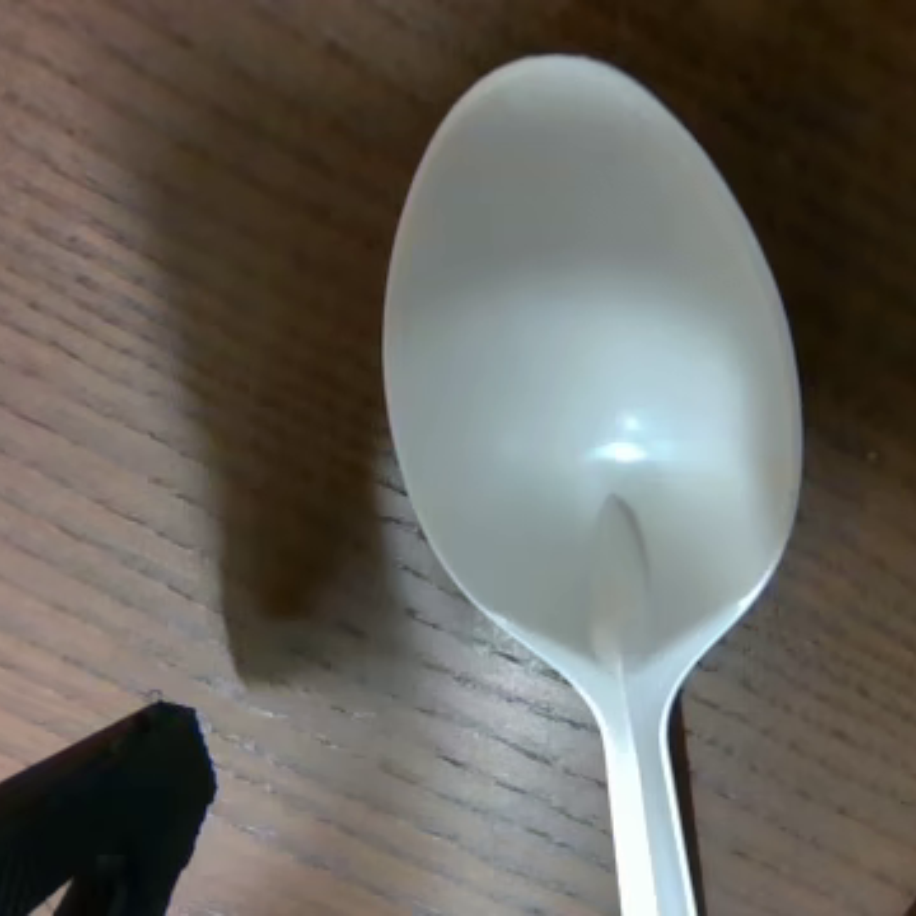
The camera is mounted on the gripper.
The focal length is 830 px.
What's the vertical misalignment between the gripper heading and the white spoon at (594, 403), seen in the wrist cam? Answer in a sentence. In the gripper frame, the vertical correction needed to align with the white spoon at (594, 403) is 0.042 m up.
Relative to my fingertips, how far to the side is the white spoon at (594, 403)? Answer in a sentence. In the left-right direction, the white spoon at (594, 403) is displaced from the claw by 0.002 m right.
